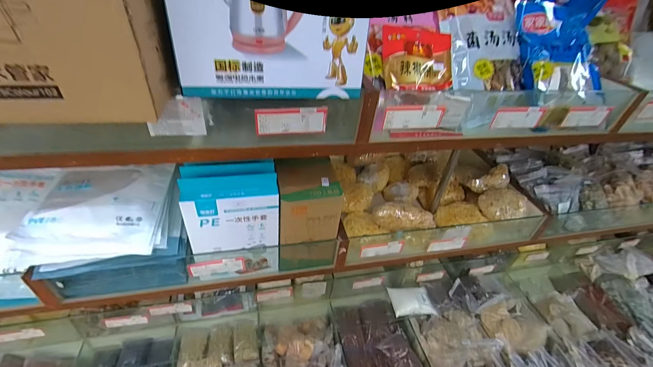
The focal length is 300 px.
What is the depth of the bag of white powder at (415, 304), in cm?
83.2
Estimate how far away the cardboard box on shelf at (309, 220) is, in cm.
56.9
